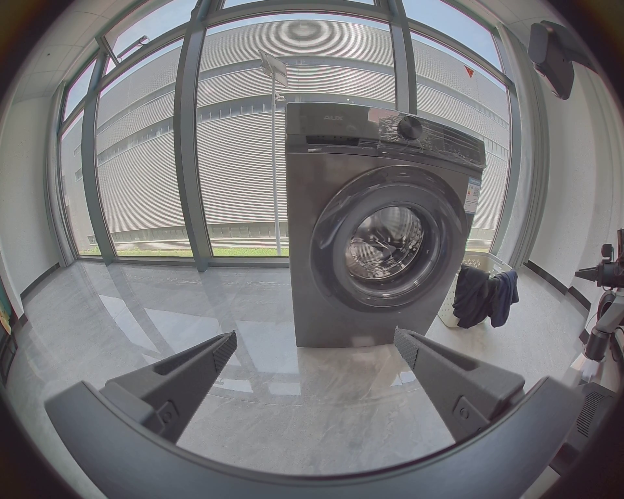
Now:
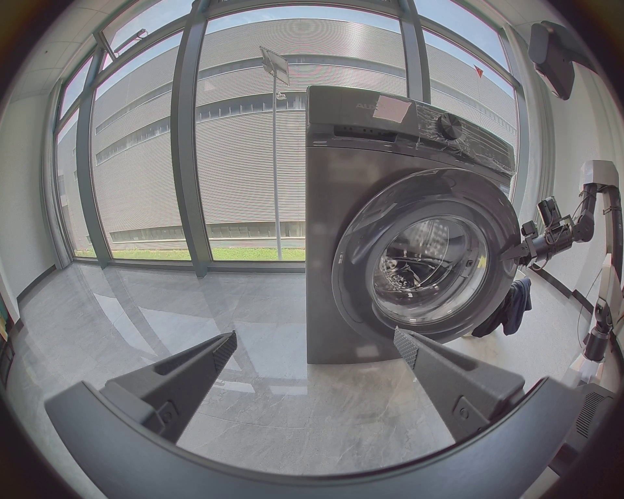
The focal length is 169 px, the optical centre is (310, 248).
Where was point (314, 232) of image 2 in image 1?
[294, 226]
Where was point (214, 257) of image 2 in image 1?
[215, 254]
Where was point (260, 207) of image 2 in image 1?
[260, 206]
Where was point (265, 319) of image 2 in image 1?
[260, 308]
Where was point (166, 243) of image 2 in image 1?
[167, 243]
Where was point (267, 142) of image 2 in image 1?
[266, 143]
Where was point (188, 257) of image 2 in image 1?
[190, 254]
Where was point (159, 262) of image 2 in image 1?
[162, 258]
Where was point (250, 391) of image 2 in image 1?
[244, 371]
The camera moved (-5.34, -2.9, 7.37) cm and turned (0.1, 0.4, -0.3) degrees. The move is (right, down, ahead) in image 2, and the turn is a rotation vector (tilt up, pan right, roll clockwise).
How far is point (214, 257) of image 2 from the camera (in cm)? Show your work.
Same point in image 1: (215, 254)
Lens distortion: too large to triangulate
Estimated depth ~ 126.3 cm
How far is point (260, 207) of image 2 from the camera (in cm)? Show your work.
Same point in image 1: (260, 206)
Lens distortion: small
With the camera's turn undone = (260, 206) rotated by (-0.1, -0.4, 0.3) degrees = (259, 206)
Parallax in x = 259 - 260 = -1 px, too small to triangulate
Estimated depth ~ 110.0 cm
